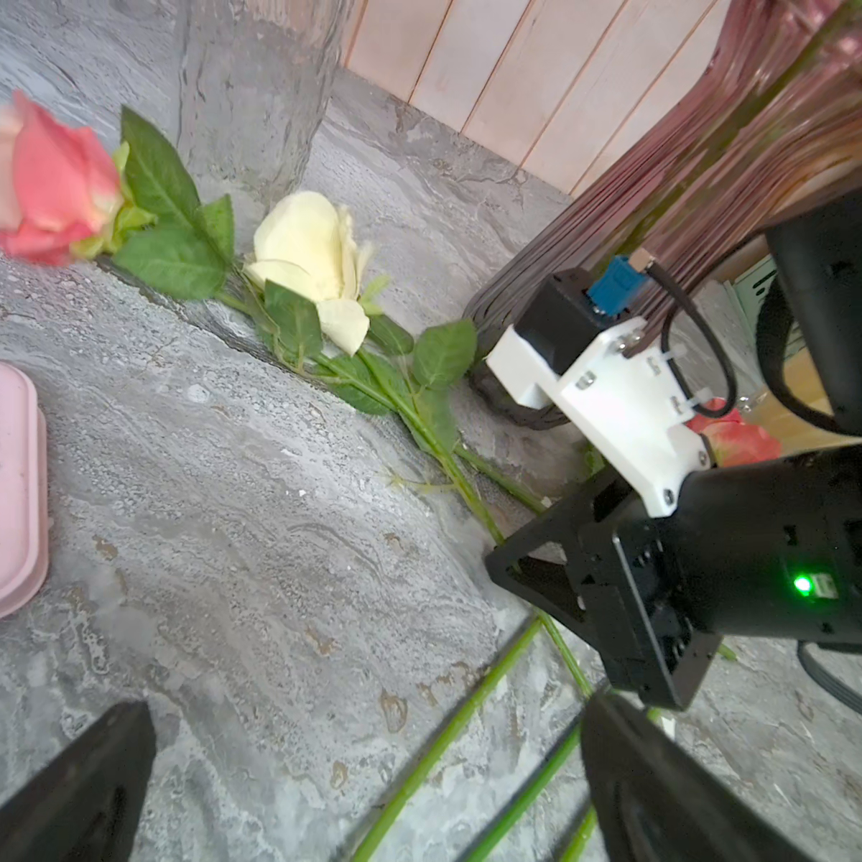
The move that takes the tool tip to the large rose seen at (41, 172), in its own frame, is 13.3 cm left, 9.1 cm up and 16.1 cm forward.
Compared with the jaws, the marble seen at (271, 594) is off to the left.
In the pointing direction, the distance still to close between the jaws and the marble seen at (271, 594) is 9.9 cm.
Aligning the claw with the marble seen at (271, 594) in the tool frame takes 4.2 cm left and 6.5 cm down.
